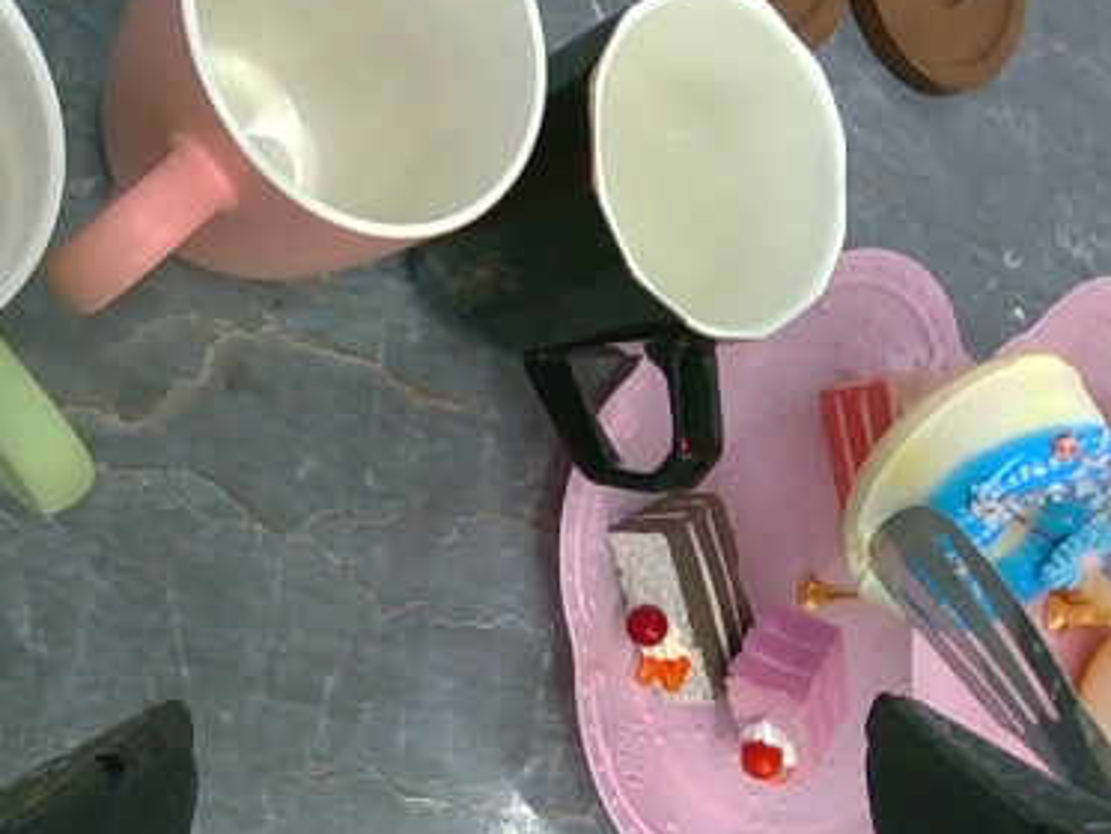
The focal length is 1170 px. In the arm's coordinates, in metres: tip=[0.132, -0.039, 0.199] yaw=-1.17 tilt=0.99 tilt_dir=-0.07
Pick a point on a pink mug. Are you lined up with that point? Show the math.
Pink mug: pixel (323, 102)
Where the gripper would land, going straight down: (118, 642)
Error right in the picture ≈ 0.050 m
Error up in the picture ≈ 0.146 m
Picture right, in the arm's axes = (cos(yaw), sin(yaw)) = (cos(-1.17), sin(-1.17)) = (0.390, -0.921)
Picture up, in the arm's axes = (-sin(yaw), cos(yaw)) = (0.921, 0.390)
Move = error right * picture right + error up * picture up = 0.050 * (0.390, -0.921) + 0.146 * (0.921, 0.390) = (0.154, 0.011) m
Target = tip + move = (0.132, -0.039) + (0.154, 0.011) = (0.286, -0.028) m
Distance to move = sqrt(0.154^2 + 0.011^2) = 0.154 m
Lined up (within 0.02 m)? 0.154 >= 0.02, so no
